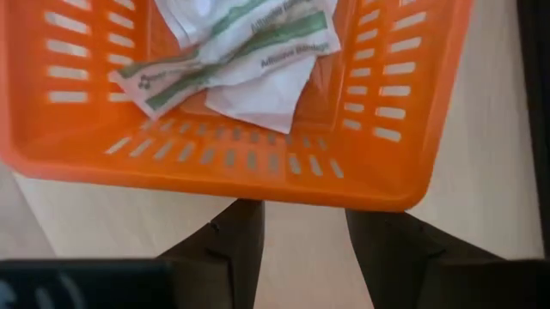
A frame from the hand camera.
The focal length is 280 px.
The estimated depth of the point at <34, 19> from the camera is 7.2 centimeters.
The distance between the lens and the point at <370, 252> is 8.2 centimeters.
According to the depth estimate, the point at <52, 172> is 6.9 centimeters from the camera.
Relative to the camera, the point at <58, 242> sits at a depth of 13.8 centimeters.
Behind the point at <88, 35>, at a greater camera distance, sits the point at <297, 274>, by 6.2 centimeters.
